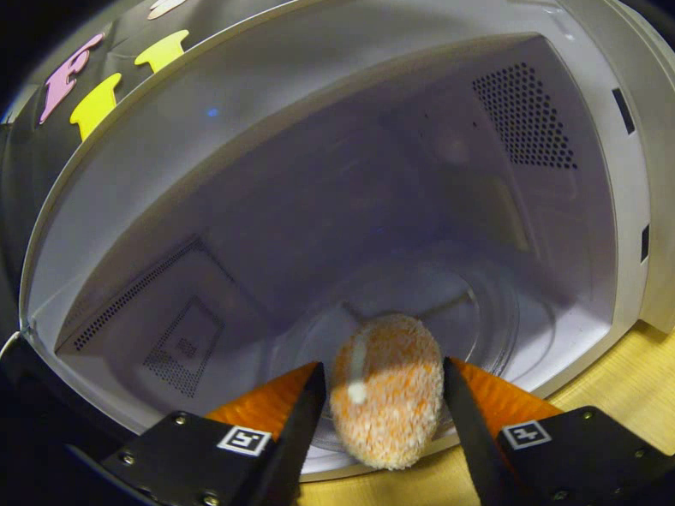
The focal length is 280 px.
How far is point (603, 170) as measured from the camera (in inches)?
2.54

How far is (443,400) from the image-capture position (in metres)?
0.109

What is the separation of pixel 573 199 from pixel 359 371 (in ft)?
0.451

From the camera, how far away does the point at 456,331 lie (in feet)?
0.562

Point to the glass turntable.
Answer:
(480, 306)

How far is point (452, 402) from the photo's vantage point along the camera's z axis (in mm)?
100

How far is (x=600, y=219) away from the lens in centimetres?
7.9

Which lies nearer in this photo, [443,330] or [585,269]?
[585,269]

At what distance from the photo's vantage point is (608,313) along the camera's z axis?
9.3 cm

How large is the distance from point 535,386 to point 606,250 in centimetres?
8.7

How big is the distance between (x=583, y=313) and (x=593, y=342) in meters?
0.026

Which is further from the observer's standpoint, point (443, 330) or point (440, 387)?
point (443, 330)

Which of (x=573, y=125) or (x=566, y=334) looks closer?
(x=573, y=125)

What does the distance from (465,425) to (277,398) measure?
0.077 meters

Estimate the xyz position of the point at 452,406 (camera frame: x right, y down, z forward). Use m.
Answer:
(0.050, 0.081, 0.099)

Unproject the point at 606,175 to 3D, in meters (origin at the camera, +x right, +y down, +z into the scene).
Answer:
(0.104, -0.036, 0.064)

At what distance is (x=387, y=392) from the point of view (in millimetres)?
102

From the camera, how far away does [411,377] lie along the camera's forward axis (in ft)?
0.341
